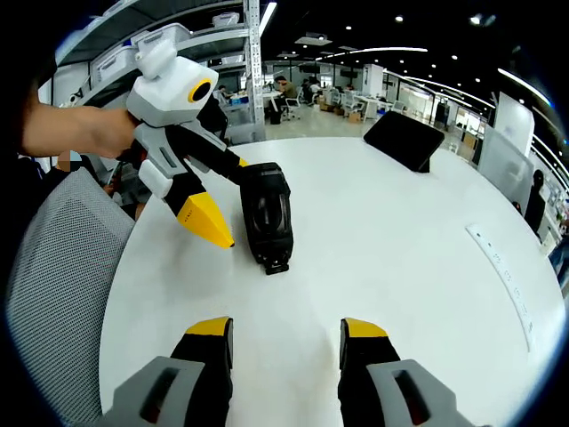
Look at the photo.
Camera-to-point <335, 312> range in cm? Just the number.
15.4
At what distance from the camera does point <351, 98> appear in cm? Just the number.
349.3
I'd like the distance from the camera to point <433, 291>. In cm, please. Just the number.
15.5
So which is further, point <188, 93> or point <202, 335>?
point <188, 93>
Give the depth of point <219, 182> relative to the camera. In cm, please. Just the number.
34.6
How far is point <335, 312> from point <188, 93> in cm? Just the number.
22.1
